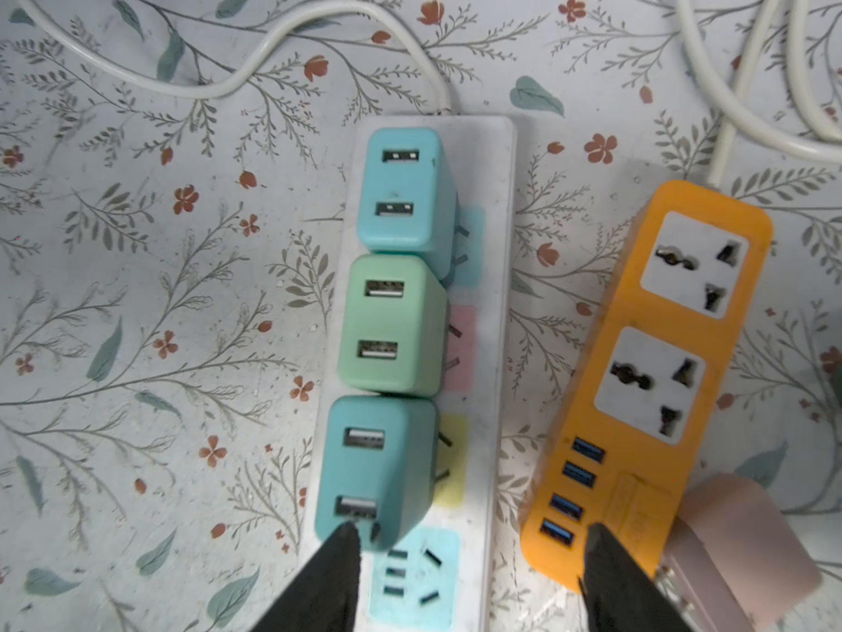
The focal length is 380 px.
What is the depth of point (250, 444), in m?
0.194
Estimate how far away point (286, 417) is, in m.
0.194
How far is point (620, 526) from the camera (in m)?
0.142
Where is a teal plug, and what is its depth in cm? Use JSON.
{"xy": [377, 481], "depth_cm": 10.9}
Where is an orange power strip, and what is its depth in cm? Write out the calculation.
Location: (628, 429)
Edges: (571, 589), (712, 191)
Span in the image = sqrt((712 - 571)^2 + (589 - 191)^2) = 422 px
Physical span ≈ 15.8 cm
Depth = focal length * physical span / span in the image = 380 * 15.8 / 422 = 14.2 cm
